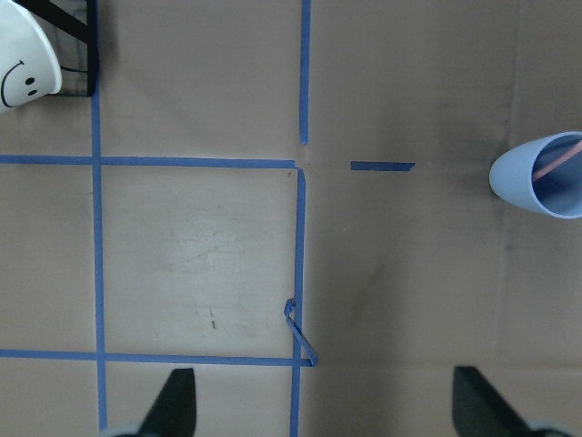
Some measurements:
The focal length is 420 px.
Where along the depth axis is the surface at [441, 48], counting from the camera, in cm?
46.9 cm.
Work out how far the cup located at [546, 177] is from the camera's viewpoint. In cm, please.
46.7 cm.
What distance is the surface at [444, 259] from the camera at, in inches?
19.5 in.
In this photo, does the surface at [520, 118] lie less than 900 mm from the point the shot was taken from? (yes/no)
Yes.
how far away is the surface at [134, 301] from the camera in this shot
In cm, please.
50.9 cm.
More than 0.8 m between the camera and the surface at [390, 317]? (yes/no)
No.
